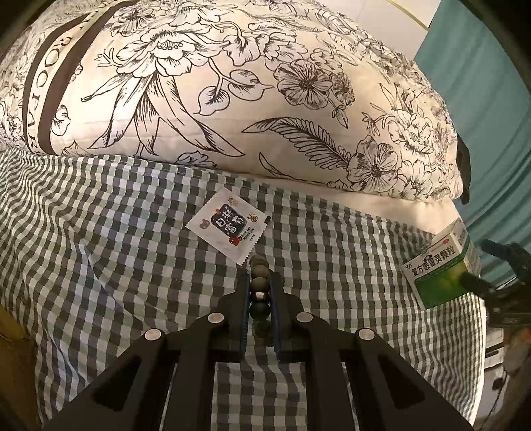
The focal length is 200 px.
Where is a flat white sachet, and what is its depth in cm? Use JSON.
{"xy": [229, 228], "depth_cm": 19.8}
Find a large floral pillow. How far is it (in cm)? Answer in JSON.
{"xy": [249, 82], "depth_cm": 17.4}
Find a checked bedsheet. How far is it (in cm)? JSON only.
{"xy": [133, 265], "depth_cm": 15.6}
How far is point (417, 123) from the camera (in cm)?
24.8
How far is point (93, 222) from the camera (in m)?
0.158
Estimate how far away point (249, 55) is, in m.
0.166
